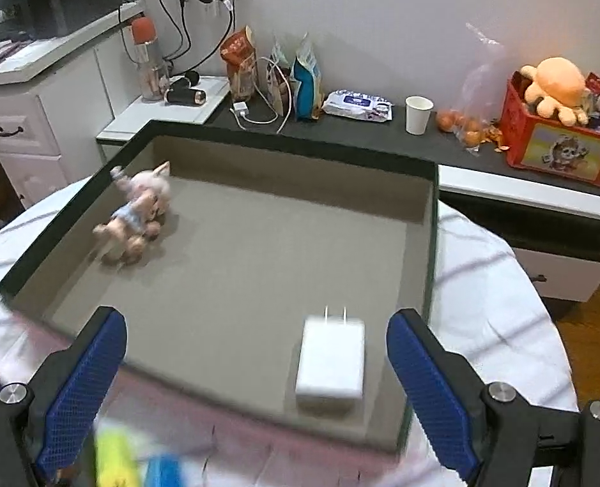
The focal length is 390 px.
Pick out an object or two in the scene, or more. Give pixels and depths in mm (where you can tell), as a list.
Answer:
- red toy crate (558,137): 815 mm
- paper cup (418,114): 959 mm
- white charger plug (330,363): 227 mm
- small pig figurine (137,213): 295 mm
- shallow box (422,233)

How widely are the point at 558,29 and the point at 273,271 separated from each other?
3.505 ft

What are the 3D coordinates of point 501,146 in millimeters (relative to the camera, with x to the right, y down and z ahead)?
(564, -253, 965)

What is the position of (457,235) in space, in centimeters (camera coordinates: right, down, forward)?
(13.9, -0.5, 32.7)

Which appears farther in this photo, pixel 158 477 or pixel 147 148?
pixel 147 148

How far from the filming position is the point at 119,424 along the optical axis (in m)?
0.217

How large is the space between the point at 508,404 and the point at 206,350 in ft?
0.709

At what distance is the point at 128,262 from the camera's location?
0.307m

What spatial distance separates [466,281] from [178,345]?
22.2 cm

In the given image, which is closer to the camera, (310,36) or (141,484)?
(141,484)

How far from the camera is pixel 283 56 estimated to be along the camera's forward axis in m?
0.983

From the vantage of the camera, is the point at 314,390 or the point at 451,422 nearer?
the point at 451,422

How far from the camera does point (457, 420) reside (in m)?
0.073

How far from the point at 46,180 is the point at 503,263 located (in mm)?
1080

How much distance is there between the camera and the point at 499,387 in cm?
7.8

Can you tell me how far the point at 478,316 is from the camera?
27.2 cm

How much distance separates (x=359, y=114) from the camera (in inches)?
40.61

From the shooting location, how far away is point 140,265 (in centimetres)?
30.5
